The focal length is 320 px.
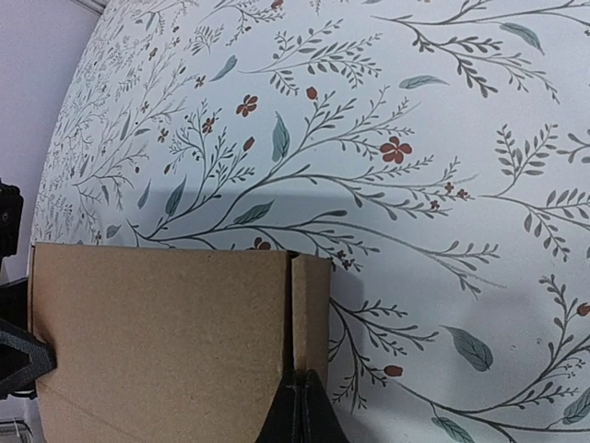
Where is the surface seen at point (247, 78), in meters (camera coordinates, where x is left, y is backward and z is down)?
(0.034, -0.201, -0.097)

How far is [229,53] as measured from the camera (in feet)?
0.720

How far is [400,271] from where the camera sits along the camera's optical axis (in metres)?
0.130

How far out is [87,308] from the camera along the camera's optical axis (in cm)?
12.9

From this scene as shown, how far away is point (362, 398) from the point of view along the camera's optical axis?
0.127m

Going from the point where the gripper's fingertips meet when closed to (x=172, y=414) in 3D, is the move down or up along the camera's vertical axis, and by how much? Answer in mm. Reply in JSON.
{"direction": "down", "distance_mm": 28}

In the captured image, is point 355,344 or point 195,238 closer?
point 355,344

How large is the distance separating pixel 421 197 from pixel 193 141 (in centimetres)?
16.5

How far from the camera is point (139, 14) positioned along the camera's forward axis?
0.368 metres

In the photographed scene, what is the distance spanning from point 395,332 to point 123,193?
25.5 centimetres

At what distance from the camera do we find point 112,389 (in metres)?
0.116

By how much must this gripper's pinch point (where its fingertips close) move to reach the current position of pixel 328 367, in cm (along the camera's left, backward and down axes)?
(-1.4, -4.5, 1.8)

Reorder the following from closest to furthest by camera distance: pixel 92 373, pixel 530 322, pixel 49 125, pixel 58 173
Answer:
1. pixel 530 322
2. pixel 92 373
3. pixel 58 173
4. pixel 49 125

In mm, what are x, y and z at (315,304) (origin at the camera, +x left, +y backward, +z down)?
(-7, -116, 32)

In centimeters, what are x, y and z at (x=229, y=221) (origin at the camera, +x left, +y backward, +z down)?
(4.0, -18.5, 0.1)

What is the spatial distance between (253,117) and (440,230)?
130 millimetres

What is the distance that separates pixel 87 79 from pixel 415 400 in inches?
24.37

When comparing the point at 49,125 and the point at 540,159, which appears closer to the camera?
the point at 540,159

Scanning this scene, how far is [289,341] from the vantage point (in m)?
0.101

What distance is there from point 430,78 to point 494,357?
0.131m

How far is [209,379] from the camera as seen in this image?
0.341 feet

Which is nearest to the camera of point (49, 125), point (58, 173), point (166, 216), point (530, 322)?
point (530, 322)

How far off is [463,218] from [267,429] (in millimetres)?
108

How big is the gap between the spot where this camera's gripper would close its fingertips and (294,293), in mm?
30

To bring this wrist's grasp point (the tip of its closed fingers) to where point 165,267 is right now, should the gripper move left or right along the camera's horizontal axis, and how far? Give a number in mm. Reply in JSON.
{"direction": "left", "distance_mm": 54}

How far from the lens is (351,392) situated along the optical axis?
13.0 centimetres

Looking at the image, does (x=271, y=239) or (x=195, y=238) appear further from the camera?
(x=195, y=238)
